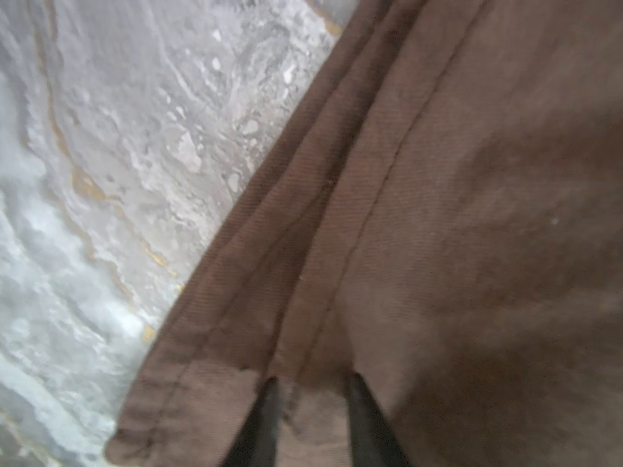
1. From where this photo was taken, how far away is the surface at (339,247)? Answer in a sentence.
The distance between the camera and the surface at (339,247) comes out to 0.086 meters.
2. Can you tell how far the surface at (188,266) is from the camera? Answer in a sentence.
The range from the camera to the surface at (188,266) is 0.093 meters.
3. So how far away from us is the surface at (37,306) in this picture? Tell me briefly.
The scene depth at the surface at (37,306) is 0.093 meters.
